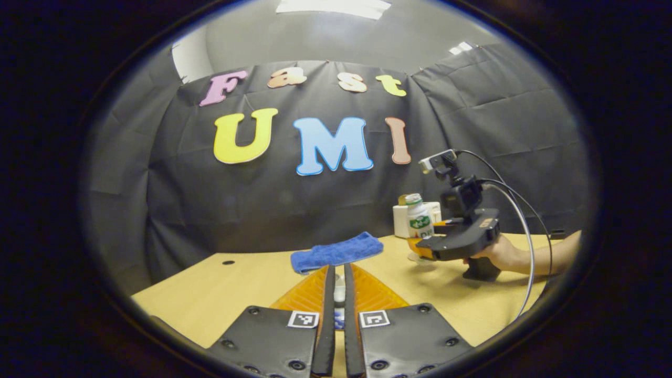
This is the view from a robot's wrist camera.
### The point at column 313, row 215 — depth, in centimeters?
74.6 centimetres

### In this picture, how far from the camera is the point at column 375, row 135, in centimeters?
83.8 centimetres

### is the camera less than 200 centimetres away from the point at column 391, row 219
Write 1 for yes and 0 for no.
1

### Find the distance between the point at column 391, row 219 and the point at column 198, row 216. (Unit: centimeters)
98.7 centimetres

